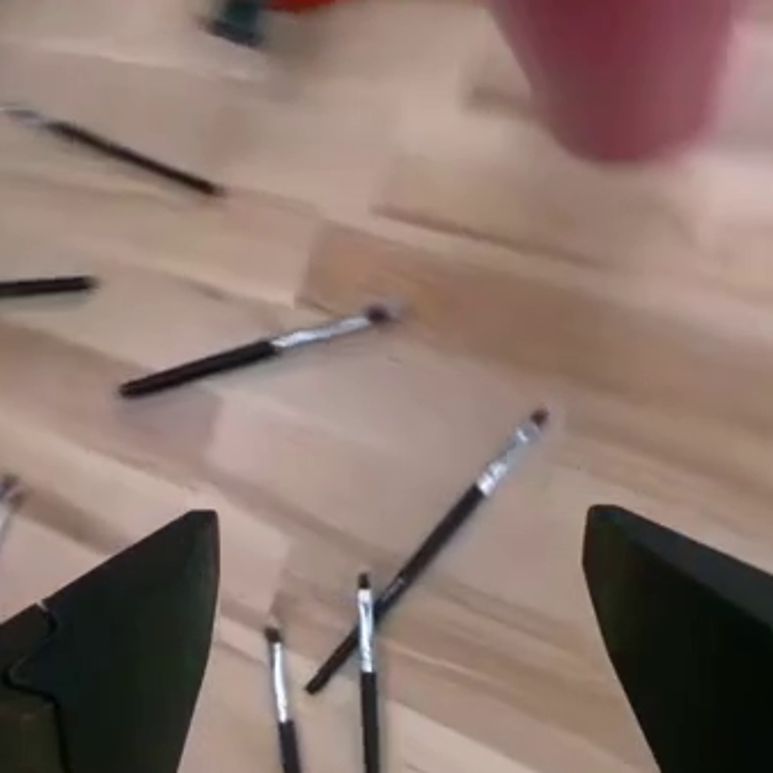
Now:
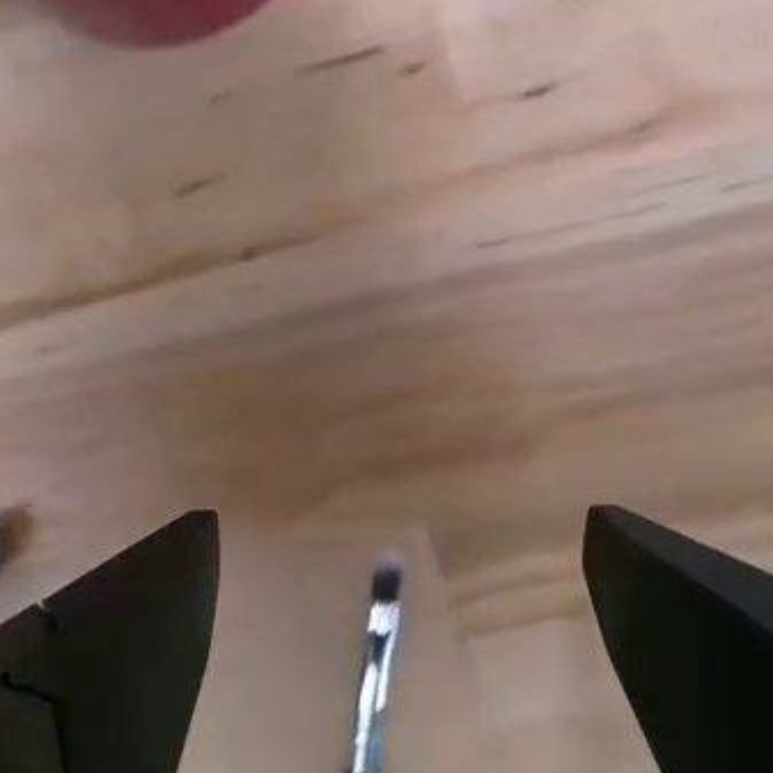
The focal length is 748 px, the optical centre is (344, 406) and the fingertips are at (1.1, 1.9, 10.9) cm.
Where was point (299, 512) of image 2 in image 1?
[528, 373]
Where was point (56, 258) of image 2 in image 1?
[488, 219]
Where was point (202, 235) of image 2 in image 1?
[555, 243]
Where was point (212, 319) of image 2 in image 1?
[538, 277]
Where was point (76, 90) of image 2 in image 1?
[534, 161]
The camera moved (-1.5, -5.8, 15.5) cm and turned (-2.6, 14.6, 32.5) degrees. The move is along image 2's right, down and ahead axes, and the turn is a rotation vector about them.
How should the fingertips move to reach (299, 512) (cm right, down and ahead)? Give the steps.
Match in image 1: (528, 373)
Lens distortion: small
Corrected for the turn = (528, 373) rotated by (2.6, -14.6, -32.5) degrees = (289, 302)
Shift in y = 302 − 512 = -210 px
Pixels from centre = 302 − 406 = -104 px
Depth = (focal length × move down − pixels from centre × move ahead) / shift = (748 × (-5.8) − (-104) × 15.5) / (-210) = (-4338.4 − (-1612)) / (-210) = -2726.4 / (-210) = 13.0 cm
Right of the camera = (x − centre x) × depth / focal length = (299 − 344) × 13.0 / 748 = -0.8 cm
Down from the camera = (y − centre y) × depth / focal length = (512 − 406) × 13.0 / 748 = 1.8 cm
Offset = (right, down, depth) − fingertips = (-0.8, 1.8, 13.0) − (1.1, 1.9, 10.9) = (-1.9, -0.1, 2.1) cm
If I closed now, would that point be between the fingertips? no
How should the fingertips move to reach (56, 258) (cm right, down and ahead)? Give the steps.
Match in image 1: (488, 219)
Lens distortion: small
Corrected for the turn = (488, 219) rotated by (2.6, -14.6, -32.5) degrees = (172, 188)
Shift in x = 172 − 56 = 116 px
Pixels from centre = 172 − 344 = -172 px
Depth = (focal length × move right − pixels from centre × move ahead) / shift = (748 × (-1.5) − (-172) × 15.5) / 116 = (-1122 − (-2666)) / 116 = 1544 / 116 = 13.3 cm
Right of the camera = (x − centre x) × depth / focal length = (56 − 344) × 13.3 / 748 = -5.1 cm
Down from the camera = (y − centre y) × depth / focal length = (258 − 406) × 13.3 / 748 = -2.6 cm
Offset = (right, down, depth) − fingertips = (-5.1, -2.6, 13.3) − (1.1, 1.9, 10.9) = (-6.2, -4.5, 2.4) cm
If I closed now, would that point be between the fingertips? no
